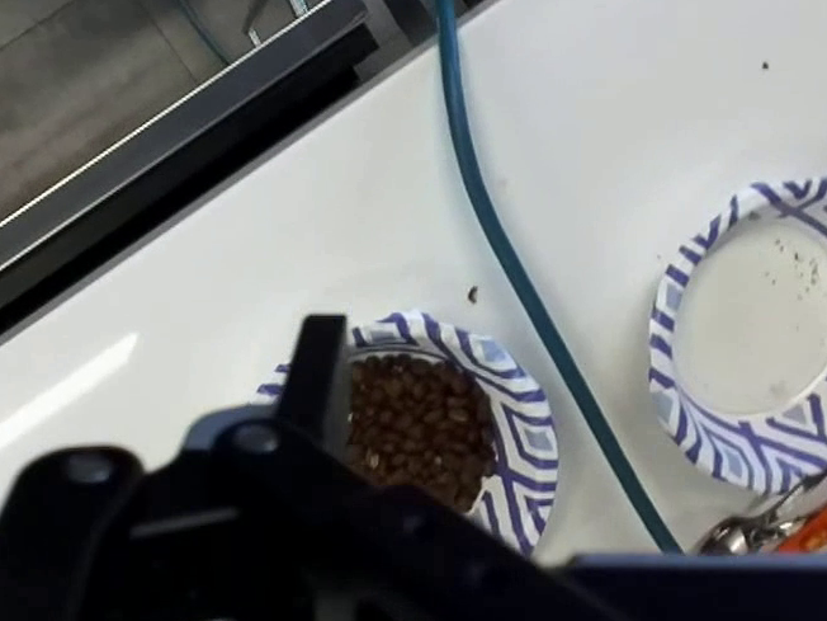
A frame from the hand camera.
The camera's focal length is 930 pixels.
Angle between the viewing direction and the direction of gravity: 18 deg
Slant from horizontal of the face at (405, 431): 5 deg
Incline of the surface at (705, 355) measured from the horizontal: 4 deg
